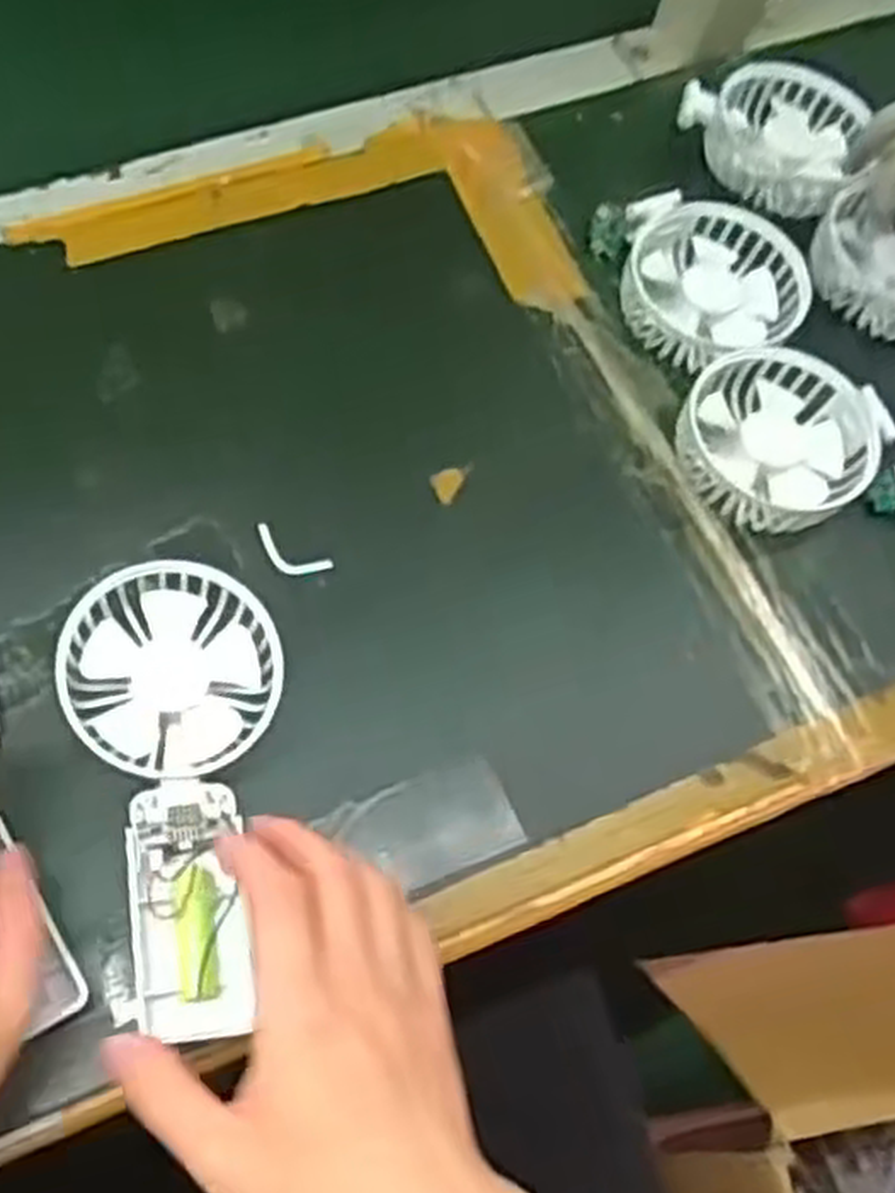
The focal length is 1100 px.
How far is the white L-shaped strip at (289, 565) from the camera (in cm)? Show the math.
Edges: (256, 526), (333, 569)
True size ≈ 4.1 cm
Size in pixels = √((333 − 256)² + (569 − 526)²) = 88 px
Distance from the camera = focal length × true size / size in pixels = 1100 × 4.1 / 88 = 51.2 cm
